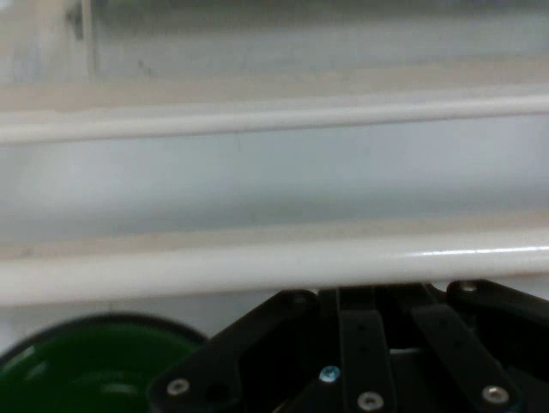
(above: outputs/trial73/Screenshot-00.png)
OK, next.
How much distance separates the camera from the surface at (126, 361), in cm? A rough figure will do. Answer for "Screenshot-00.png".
22
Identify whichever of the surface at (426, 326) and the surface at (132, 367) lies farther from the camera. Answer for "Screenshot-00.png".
surface at (132, 367)
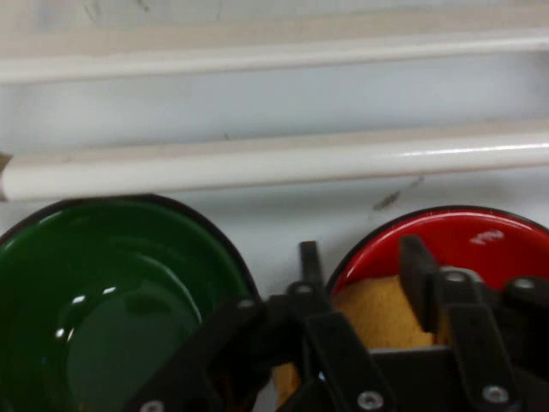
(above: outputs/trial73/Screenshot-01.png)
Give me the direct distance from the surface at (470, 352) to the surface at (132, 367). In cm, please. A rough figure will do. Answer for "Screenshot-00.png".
16
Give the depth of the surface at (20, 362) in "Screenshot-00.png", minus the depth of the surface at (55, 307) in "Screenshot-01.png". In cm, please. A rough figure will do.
-7
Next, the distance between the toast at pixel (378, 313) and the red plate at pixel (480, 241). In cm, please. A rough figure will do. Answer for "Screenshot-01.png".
7
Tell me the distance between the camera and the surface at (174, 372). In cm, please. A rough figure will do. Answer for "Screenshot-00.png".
11
